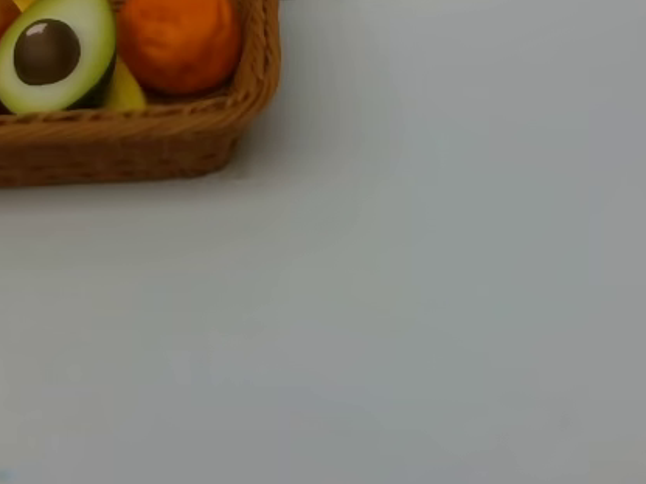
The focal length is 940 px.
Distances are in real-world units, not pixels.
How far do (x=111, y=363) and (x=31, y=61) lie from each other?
0.561 ft

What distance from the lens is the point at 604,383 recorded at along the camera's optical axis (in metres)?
0.46

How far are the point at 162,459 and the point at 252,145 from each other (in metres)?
0.22

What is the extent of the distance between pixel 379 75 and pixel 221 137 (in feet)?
0.48

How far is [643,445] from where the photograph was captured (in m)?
0.43

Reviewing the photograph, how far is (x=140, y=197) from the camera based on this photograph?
1.795ft

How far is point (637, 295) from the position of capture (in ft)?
1.62

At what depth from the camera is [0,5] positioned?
549 mm

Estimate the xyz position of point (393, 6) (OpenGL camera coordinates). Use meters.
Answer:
(0.050, 0.166, -0.677)

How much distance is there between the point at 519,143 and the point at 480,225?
75 millimetres

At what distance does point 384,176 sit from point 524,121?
0.10m

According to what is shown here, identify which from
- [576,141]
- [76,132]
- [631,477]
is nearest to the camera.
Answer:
[631,477]

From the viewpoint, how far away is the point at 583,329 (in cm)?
47.8

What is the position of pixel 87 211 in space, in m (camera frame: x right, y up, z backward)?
(-0.135, 0.017, -0.539)

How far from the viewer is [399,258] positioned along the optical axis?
512 mm

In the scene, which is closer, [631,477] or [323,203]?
[631,477]

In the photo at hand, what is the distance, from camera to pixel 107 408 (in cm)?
44.8

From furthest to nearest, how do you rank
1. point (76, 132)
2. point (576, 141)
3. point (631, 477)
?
point (576, 141), point (76, 132), point (631, 477)

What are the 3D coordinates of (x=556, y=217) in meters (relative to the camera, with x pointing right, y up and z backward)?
(0.130, 0.013, -0.532)

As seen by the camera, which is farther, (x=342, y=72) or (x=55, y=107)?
(x=342, y=72)

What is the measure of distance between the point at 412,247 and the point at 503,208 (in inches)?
2.39

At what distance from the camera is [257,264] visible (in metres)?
0.51

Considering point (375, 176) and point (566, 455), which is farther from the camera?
point (375, 176)
